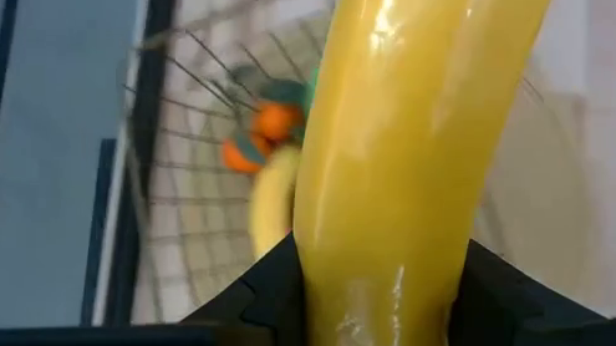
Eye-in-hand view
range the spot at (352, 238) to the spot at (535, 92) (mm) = 329
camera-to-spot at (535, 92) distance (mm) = 333
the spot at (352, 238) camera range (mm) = 73
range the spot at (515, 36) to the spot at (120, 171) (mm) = 431
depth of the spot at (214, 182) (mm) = 406
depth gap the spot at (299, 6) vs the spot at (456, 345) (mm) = 327
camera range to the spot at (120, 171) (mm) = 428
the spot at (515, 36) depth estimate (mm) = 64
